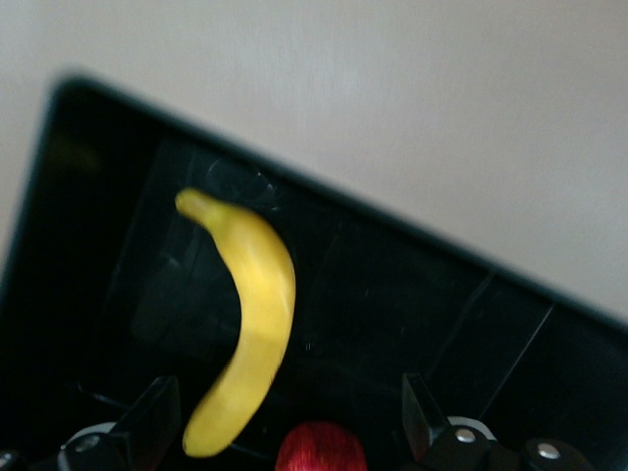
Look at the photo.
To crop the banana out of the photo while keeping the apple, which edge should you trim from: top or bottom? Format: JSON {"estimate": "top"}
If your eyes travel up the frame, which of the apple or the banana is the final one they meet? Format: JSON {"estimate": "the banana"}
